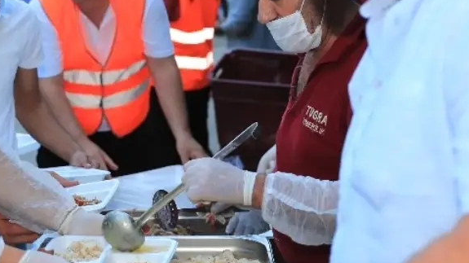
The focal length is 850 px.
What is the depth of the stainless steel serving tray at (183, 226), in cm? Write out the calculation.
Edge pixels: (124, 212), (232, 213)
True size ≈ 34.1 cm
Apparent size = √((232 − 124)² + (213 − 212)²) = 108 px
Depth = focal length × true size / apparent size = 850 × 34.1 / 108 = 268.4 cm
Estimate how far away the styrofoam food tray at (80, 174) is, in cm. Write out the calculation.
Edge pixels: (41, 170), (110, 177)
True size ≈ 25.7 cm
Apparent size = √((110 − 41)² + (177 − 170)²) = 69 px
Depth = focal length × true size / apparent size = 850 × 25.7 / 69 = 316.6 cm
